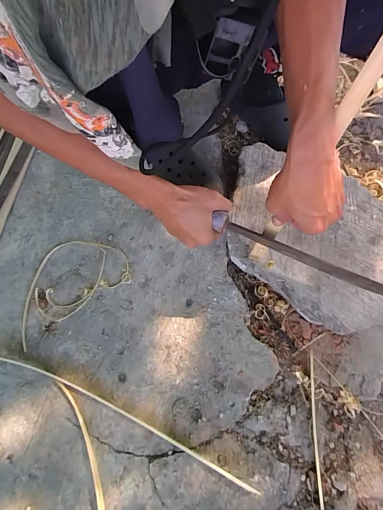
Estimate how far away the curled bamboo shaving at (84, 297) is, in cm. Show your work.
Opposite edges: (20, 330), (127, 259)
Actual size: about 24.4 cm
Apparent size = sqrt((127 - 20)^2 + (330 - 259)^2) = 128 px
Focal length: about 290 px
Distance = focal length * actual size / apparent size = 290 * 24.4 / 128 = 55.3 cm
